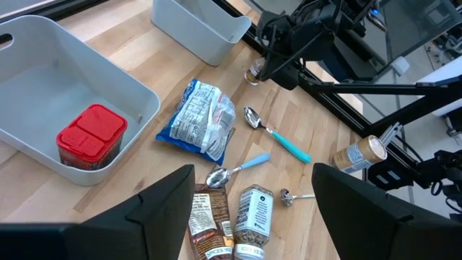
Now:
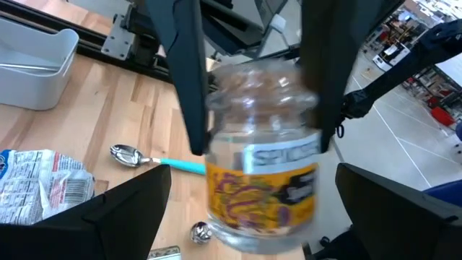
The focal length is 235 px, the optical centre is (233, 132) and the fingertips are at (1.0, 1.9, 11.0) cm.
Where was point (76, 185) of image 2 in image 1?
[227, 117]
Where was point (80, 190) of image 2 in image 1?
[228, 121]
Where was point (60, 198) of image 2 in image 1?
[217, 120]
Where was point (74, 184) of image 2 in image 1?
[226, 116]
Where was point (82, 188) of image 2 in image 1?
[229, 121]
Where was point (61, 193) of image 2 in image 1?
[218, 118]
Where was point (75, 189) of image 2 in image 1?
[226, 119]
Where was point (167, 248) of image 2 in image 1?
[265, 189]
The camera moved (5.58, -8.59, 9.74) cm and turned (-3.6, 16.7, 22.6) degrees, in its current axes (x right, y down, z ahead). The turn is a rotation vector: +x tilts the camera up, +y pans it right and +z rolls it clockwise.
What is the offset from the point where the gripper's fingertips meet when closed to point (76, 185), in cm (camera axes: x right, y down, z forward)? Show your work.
Match in image 1: (227, 117)
Lens distortion: small
Without the rotation = (227, 117) rotated by (3.6, -16.7, -22.6) degrees = (149, 119)
Shift in x = 149 - 76 = 73 px
Pixels from centre = 149 - 233 = -84 px
Depth = (focal length × move right - pixels from centre × move ahead) / shift = (235 × 5.58 - (-84) × 9.74) / 73 = (1311.3 - (-818.16)) / 73 = 2129.46 / 73 = 29.2 cm
Right of the camera ≈ -19.8 cm
Down from the camera ≈ 6.7 cm
Offset = (right, down, depth) - fingertips = (-19.8, 6.7, 29.2) - (1.0, 1.9, 11.0) = (-20.8, 4.8, 18.2) cm
Between the fingers? no
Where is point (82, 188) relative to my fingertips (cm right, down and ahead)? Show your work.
Match in image 1: (229, 121)
Lens distortion: small
Without the rotation = (229, 121) rotated by (3.6, -16.7, -22.6) degrees = (153, 122)
Shift in x = 153 - 82 = 71 px
Pixels from centre = 153 - 233 = -80 px
Depth = (focal length × move right - pixels from centre × move ahead) / shift = (235 × 5.58 - (-80) × 9.74) / 71 = (1311.3 - (-779.2)) / 71 = 2090.5 / 71 = 29.4 cm
Right of the camera ≈ -19.1 cm
Down from the camera ≈ 7.2 cm
Offset = (right, down, depth) - fingertips = (-19.1, 7.2, 29.4) - (1.0, 1.9, 11.0) = (-20.1, 5.3, 18.4) cm
Between the fingers? no
